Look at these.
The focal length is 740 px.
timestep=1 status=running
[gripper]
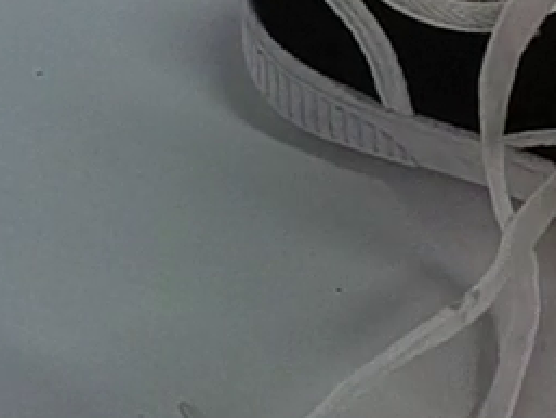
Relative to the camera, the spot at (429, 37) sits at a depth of 17.7 cm.
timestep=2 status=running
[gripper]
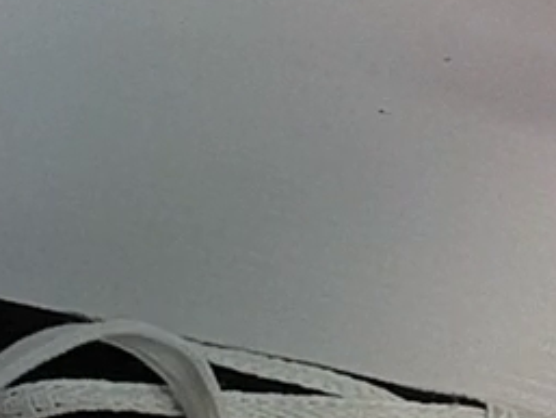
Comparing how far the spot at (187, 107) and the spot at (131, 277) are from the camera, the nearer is the spot at (131, 277).
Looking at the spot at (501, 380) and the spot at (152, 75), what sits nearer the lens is the spot at (501, 380).
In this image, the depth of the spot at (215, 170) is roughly 22.9 cm.
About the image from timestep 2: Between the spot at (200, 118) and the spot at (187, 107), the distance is 0.7 cm.
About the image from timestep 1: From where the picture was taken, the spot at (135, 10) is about 27.2 cm away.
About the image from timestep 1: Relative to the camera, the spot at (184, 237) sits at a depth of 24.1 cm.
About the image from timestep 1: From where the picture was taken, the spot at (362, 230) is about 23.2 cm away.
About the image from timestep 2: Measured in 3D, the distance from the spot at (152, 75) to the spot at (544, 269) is 14.6 cm.
